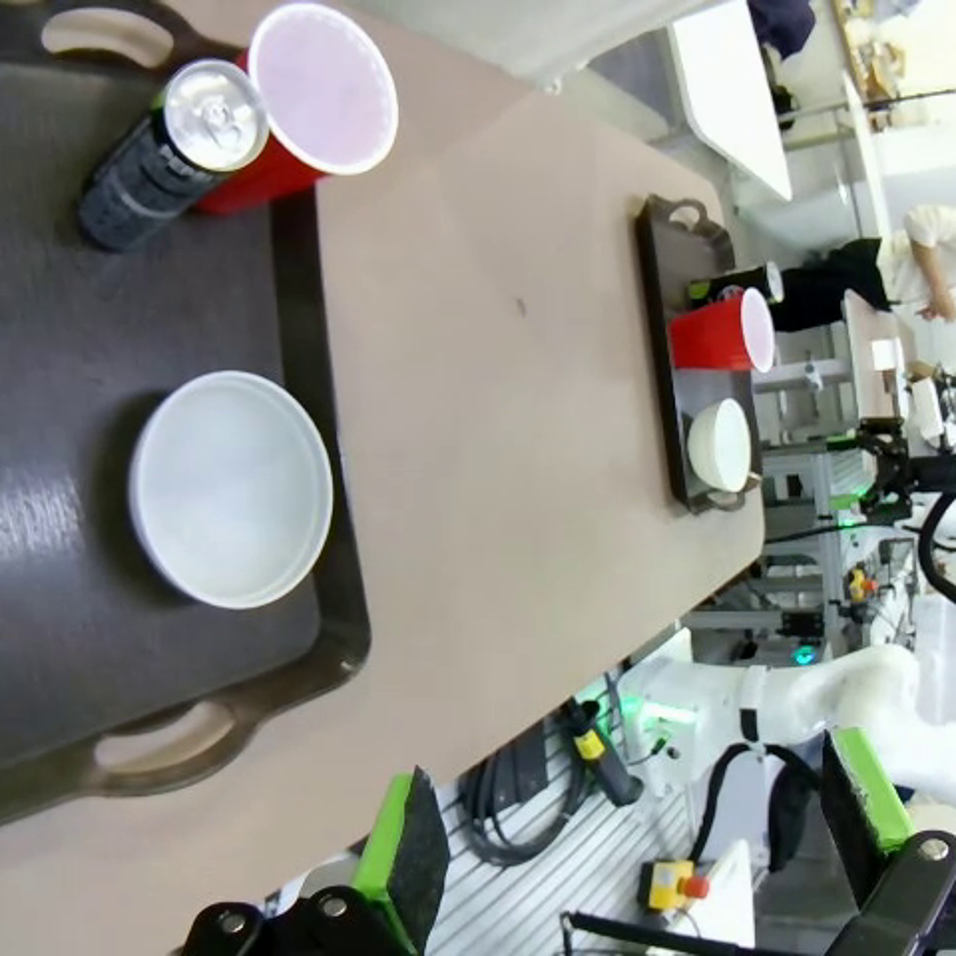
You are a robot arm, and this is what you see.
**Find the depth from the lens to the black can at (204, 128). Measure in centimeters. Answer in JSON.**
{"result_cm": 23}

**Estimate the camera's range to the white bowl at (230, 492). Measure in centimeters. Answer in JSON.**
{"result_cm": 36}

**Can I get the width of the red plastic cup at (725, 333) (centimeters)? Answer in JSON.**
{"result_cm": 8}

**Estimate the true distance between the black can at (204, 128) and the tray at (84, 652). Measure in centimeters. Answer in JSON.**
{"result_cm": 25}

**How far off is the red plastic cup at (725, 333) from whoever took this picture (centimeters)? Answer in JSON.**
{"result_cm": 80}

